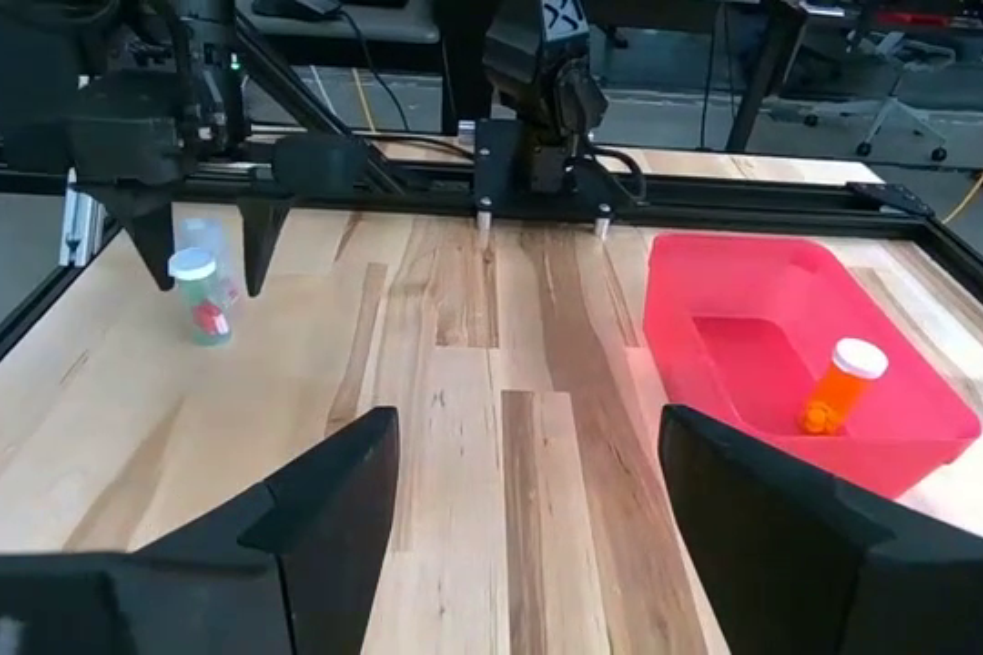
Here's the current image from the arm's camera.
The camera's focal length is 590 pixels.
Prompt: What's the distance to the white cap located at (860, 357) from the camera position, in millimetres?
Response: 325

Prompt: The white cap located at (860, 357), left of the hand or right of it?
Response: right

